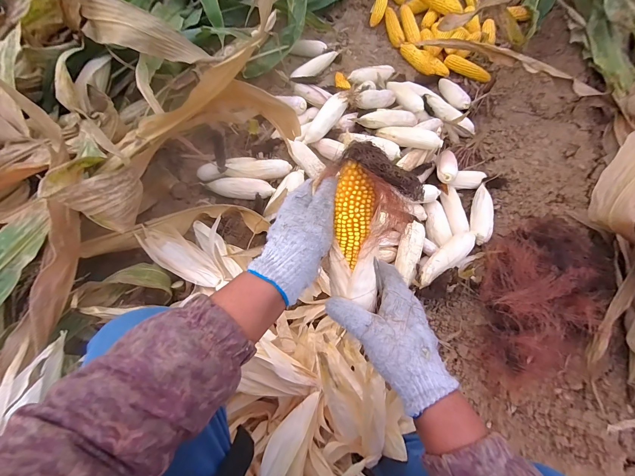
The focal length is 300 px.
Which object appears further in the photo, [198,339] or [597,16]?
[597,16]

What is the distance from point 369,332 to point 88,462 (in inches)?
9.46

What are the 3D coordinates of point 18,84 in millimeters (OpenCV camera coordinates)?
(-697, -358, 695)

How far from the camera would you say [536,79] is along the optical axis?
1.087m

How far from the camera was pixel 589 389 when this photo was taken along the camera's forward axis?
2.003ft

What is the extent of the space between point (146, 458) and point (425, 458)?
248 mm

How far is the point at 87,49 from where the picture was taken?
0.734m

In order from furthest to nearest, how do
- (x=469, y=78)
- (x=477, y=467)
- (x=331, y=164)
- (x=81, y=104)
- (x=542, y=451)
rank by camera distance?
(x=469, y=78)
(x=81, y=104)
(x=542, y=451)
(x=331, y=164)
(x=477, y=467)

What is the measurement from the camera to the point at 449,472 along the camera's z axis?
260 mm

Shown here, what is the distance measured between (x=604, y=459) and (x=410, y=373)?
611 millimetres

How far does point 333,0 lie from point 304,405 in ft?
4.957

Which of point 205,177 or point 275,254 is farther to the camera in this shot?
point 205,177

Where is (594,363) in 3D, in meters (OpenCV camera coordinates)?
(0.556, 0.252, 0.598)

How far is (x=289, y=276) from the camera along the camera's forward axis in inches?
11.59

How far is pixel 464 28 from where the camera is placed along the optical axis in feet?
3.985

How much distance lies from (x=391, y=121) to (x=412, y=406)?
2.747 ft

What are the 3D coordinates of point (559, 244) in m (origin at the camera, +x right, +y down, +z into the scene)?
(0.560, 0.014, 0.690)

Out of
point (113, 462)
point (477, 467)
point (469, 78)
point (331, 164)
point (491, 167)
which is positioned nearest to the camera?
point (113, 462)

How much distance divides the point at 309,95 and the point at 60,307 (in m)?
0.851

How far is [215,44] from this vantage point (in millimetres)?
1056

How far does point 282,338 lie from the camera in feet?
2.345

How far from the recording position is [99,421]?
0.221 meters

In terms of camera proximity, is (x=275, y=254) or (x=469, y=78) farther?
(x=469, y=78)
